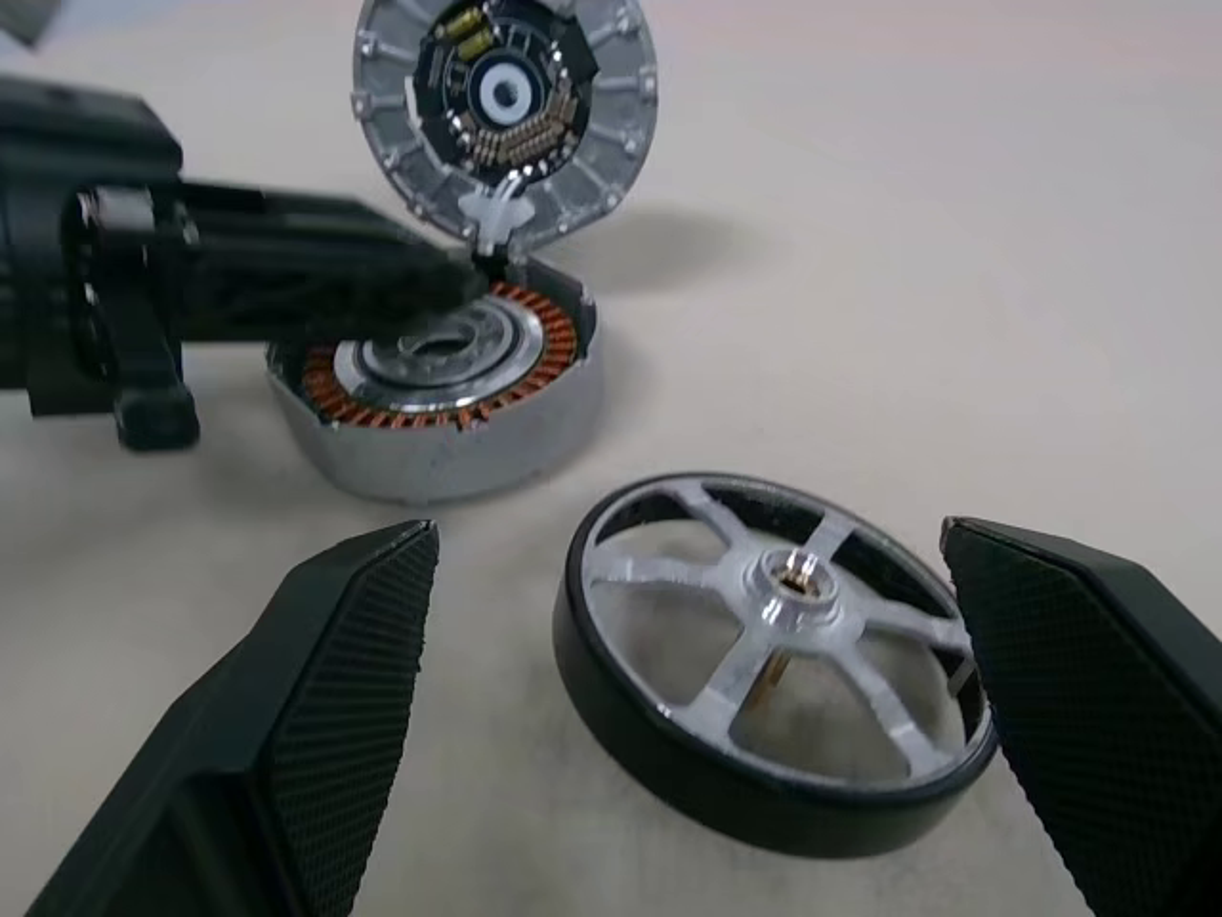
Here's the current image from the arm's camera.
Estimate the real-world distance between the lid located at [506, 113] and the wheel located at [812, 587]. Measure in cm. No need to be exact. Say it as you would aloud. Seventeen centimetres
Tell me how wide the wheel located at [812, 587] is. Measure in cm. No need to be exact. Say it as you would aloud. Eight centimetres
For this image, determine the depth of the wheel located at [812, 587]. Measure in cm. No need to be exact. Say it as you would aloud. Fifteen centimetres
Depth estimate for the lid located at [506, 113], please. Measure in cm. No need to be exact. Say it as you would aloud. Twenty-three centimetres
